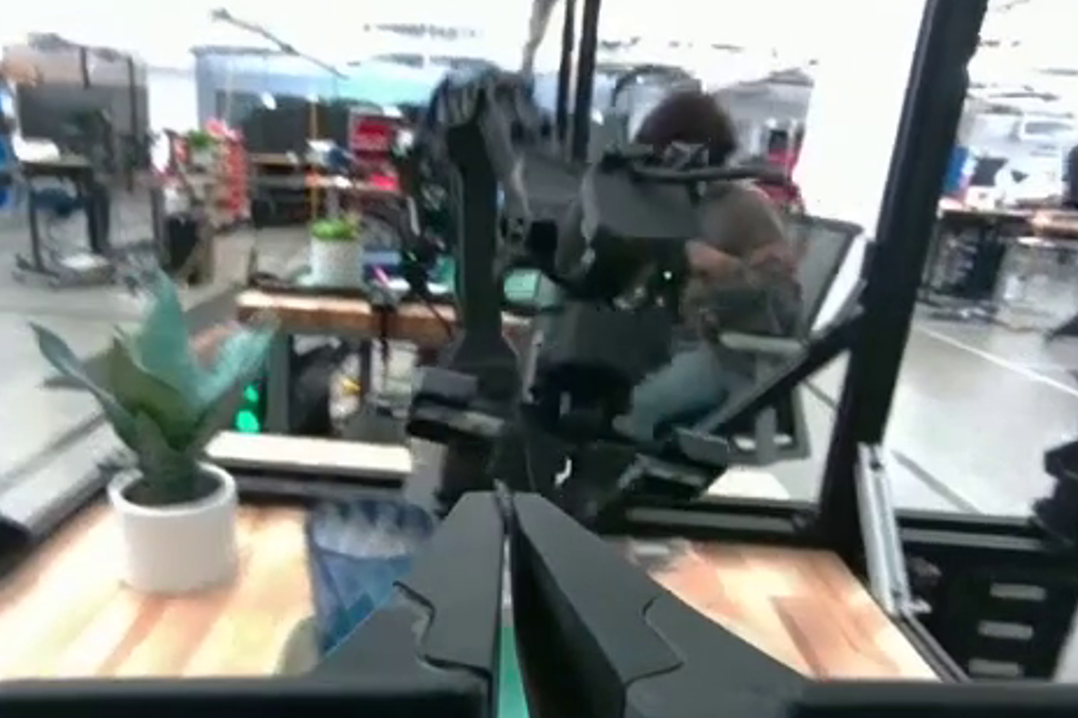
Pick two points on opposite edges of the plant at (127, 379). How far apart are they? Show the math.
Physical size: about 15.7 cm
Edges: (37, 341), (229, 423)
Size in pixels = sqrt((229 - 37)^2 + (423 - 341)^2) = 209 px
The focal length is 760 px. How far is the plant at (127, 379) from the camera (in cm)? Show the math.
Distance = focal length * physical size / size in pixels = 760 * 15.7 / 209 = 57.1 cm
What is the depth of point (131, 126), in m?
5.035
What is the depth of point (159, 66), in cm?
488.5
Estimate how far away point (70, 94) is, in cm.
501.3
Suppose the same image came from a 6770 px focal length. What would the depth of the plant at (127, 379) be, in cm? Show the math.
Distance = focal length * physical size / size in pixels = 6770 * 15.7 / 209 = 508.6 cm
